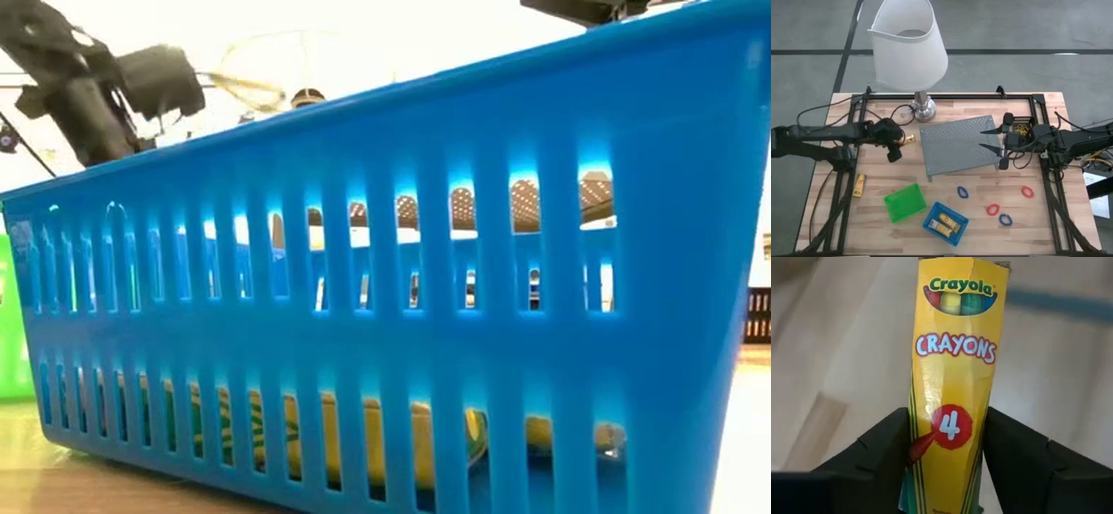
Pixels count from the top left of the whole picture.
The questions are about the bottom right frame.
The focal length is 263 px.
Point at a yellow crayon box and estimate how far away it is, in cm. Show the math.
Location: (955, 376)
Endpoints: (910, 383), (990, 389)
Span in pixels = sqrt((990 - 910)**2 + (389 - 383)**2) = 80 px
Actual span ~ 2.8 cm
Distance from the camera = focal length * actual span / span in pixels = 263 * 2.8 / 80 = 9.2 cm
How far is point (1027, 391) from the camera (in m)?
0.171
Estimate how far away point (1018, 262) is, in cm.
19.3
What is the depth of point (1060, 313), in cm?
18.2
